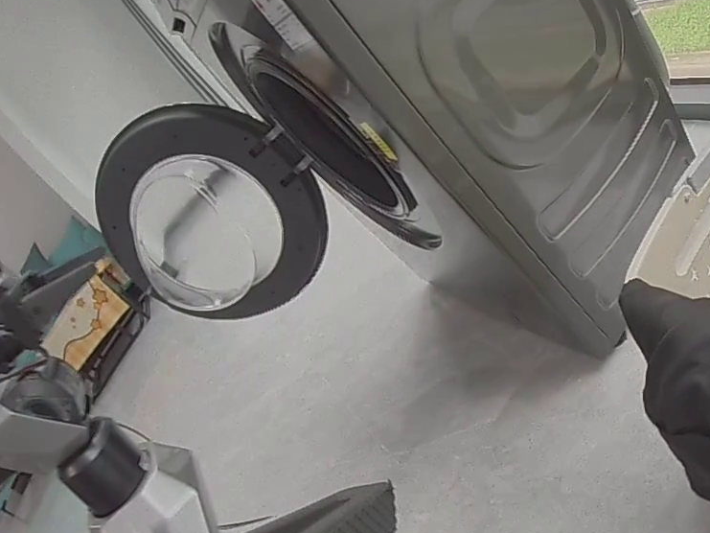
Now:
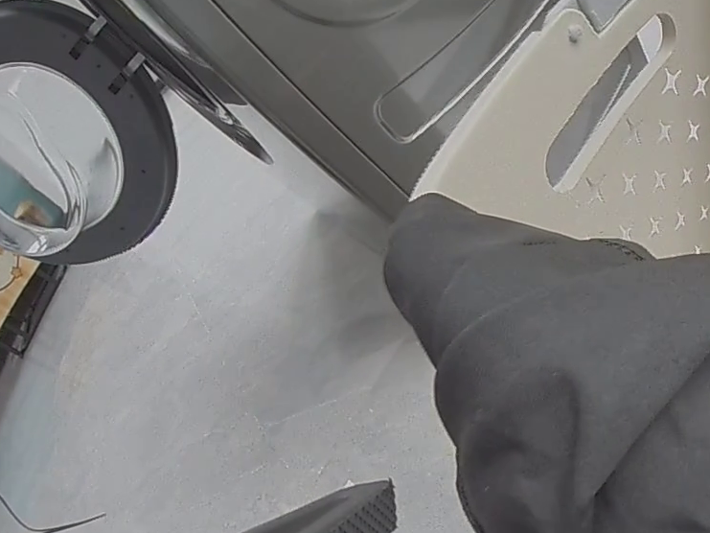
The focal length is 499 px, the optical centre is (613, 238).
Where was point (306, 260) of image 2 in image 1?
[423, 324]
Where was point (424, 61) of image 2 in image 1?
[566, 188]
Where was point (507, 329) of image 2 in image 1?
[689, 325]
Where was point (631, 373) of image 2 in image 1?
out of view
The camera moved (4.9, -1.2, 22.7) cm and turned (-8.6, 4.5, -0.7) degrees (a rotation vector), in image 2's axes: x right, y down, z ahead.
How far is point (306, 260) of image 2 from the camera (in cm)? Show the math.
Match in image 1: (423, 324)
Lens distortion: too large to triangulate
Depth ≈ 81.1 cm
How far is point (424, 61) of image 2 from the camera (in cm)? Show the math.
Match in image 1: (566, 188)
Lens distortion: too large to triangulate
Depth ≈ 38.8 cm
